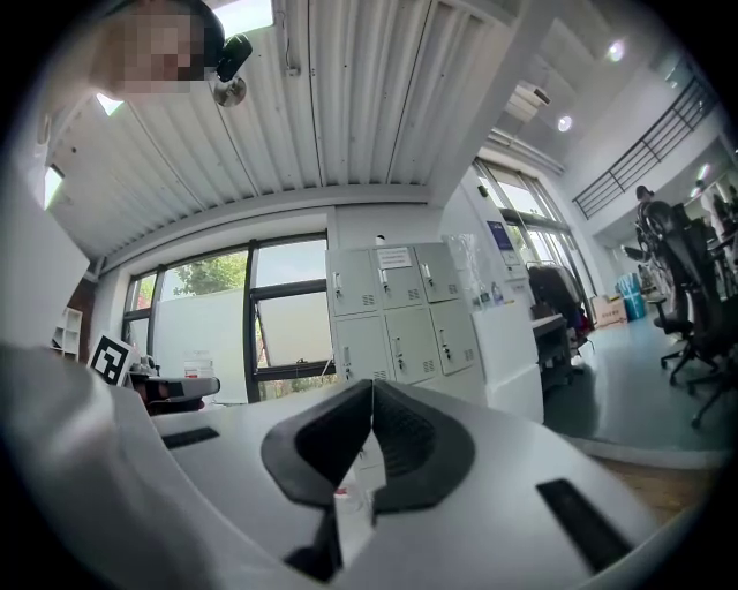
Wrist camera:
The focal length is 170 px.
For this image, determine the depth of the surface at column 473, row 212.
Around 201 cm
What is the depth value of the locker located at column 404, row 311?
Around 105 cm
